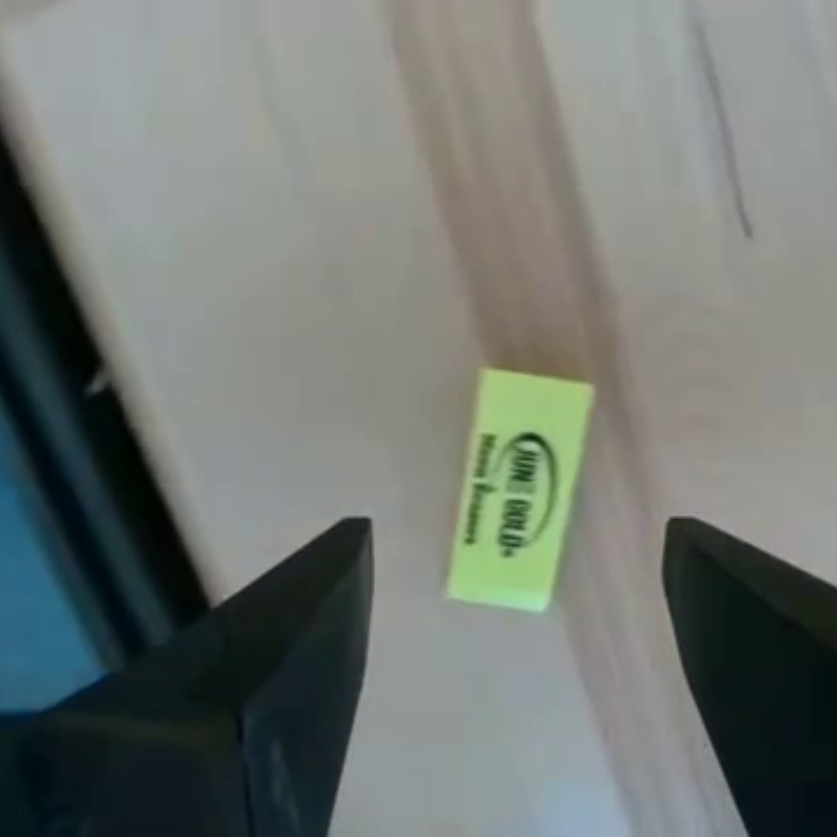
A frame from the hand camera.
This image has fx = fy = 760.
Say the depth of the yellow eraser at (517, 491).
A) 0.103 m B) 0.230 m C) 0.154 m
C)
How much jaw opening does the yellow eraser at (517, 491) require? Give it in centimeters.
2.3 cm
